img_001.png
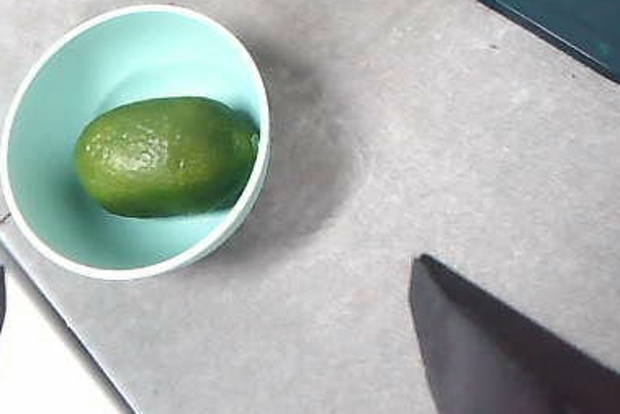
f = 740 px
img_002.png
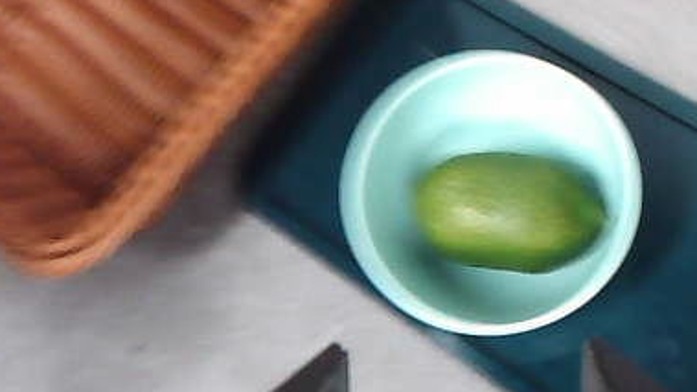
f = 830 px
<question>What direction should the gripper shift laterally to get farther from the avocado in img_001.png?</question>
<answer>right</answer>
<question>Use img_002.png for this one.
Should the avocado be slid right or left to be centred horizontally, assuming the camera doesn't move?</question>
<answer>left</answer>
